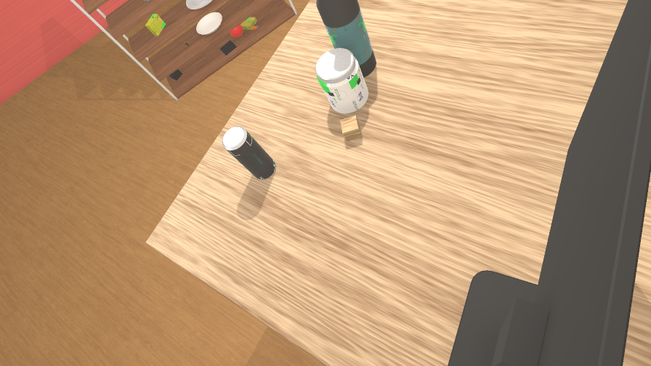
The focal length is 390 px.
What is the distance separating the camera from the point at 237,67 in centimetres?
225.2

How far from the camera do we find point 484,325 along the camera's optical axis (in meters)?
0.571

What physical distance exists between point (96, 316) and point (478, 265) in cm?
183.5

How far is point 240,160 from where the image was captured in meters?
0.760

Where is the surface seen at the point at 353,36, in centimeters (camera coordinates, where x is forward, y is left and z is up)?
(76.7, -5.5, 28.9)

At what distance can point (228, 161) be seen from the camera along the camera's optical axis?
89.0 cm

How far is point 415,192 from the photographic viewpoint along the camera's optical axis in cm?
70.7

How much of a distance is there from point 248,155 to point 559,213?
523 mm

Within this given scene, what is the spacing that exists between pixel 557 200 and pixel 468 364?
261mm

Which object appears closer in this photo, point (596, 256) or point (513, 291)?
point (596, 256)

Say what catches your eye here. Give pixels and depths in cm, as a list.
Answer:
- block (351, 128): 77.6 cm
- can (248, 152): 74.4 cm
- jar (341, 80): 74.6 cm

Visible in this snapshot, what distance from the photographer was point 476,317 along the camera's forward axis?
0.579m

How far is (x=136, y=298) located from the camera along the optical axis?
177.5 cm

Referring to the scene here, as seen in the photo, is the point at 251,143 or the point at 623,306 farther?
the point at 251,143

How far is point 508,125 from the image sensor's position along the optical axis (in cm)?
70.5

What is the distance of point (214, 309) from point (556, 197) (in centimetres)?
139.4

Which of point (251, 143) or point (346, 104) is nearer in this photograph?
point (251, 143)

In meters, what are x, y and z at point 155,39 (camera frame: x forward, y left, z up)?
(2.066, 0.906, 0.763)
